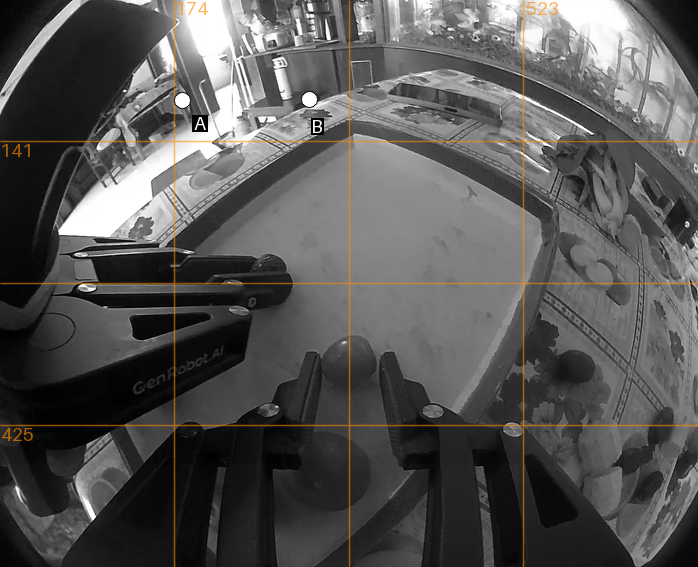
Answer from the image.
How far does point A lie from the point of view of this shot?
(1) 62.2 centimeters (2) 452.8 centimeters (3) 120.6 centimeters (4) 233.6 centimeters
4

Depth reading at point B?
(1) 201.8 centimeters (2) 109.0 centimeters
2

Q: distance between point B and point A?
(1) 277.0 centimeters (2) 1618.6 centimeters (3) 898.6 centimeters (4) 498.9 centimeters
1

